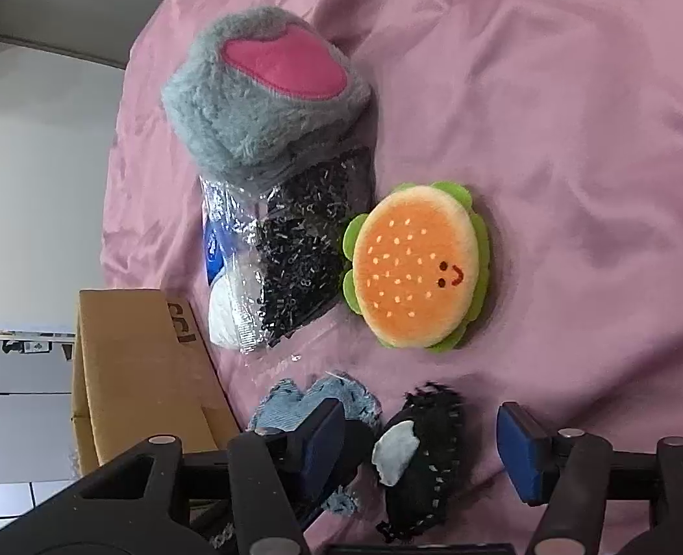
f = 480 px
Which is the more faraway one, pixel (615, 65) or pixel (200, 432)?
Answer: pixel (200, 432)
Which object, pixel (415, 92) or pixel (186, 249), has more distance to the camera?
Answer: pixel (186, 249)
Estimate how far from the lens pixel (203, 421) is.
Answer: 280 millimetres
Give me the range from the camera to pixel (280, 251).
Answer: 187 millimetres
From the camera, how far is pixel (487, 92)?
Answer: 164 millimetres
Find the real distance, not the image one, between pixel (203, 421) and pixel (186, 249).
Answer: 138 millimetres
